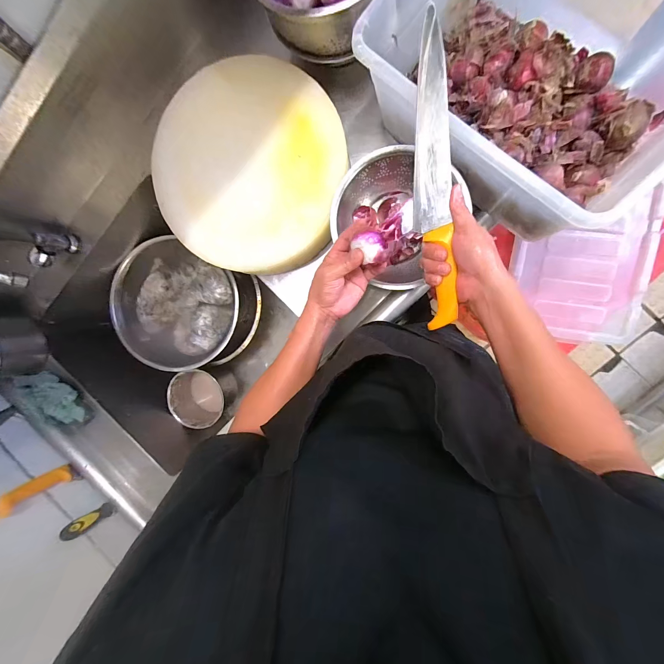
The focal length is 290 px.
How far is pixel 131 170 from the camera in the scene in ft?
2.115

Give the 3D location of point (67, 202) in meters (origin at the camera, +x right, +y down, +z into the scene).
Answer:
(-0.551, -0.269, 0.610)

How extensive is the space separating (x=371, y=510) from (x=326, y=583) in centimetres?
5.3

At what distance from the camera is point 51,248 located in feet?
2.045

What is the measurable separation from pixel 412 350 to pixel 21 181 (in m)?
0.736

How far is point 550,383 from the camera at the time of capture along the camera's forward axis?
325mm

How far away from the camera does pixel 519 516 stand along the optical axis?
18.6 cm

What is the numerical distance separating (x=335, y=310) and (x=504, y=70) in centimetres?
47.5

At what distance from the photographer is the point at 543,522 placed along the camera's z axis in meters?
0.179

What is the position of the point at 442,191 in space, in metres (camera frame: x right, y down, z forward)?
(0.142, -0.181, 0.378)

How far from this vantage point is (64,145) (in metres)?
0.544

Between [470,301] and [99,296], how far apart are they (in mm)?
838

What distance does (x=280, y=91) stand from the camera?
19.55 inches

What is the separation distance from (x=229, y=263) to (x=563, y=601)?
58.5cm

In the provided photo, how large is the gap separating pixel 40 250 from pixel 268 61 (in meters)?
0.590

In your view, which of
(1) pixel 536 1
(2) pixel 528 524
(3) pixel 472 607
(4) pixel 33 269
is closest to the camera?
(3) pixel 472 607

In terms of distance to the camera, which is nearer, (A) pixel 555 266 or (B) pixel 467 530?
(B) pixel 467 530

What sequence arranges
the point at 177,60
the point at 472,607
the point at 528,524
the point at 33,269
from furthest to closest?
the point at 33,269, the point at 177,60, the point at 528,524, the point at 472,607

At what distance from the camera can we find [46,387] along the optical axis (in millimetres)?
644

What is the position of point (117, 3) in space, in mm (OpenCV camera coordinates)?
(-355, -545, 486)

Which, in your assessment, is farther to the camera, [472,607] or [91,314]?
[91,314]

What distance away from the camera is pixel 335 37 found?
0.453 m

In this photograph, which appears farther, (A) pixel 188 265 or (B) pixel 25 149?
(A) pixel 188 265
